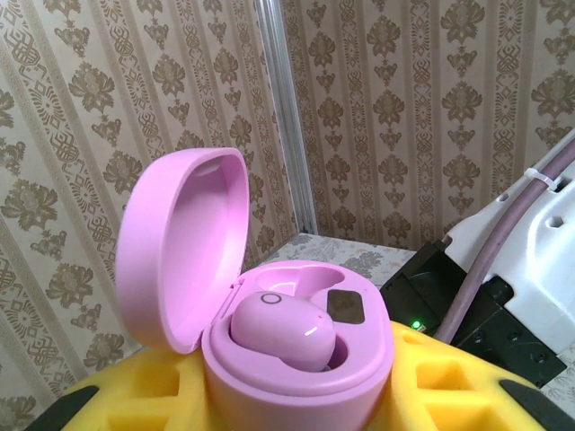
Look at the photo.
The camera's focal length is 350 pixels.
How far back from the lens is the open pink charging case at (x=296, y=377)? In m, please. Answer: roughly 0.057 m
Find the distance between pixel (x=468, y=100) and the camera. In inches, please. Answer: roughly 24.7 in
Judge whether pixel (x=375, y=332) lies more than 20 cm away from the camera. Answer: no
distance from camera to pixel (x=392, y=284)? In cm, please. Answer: roughly 20.8 cm
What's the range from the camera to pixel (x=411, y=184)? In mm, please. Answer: roughly 759 mm
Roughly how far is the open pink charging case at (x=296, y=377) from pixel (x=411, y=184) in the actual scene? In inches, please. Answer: roughly 29.7 in
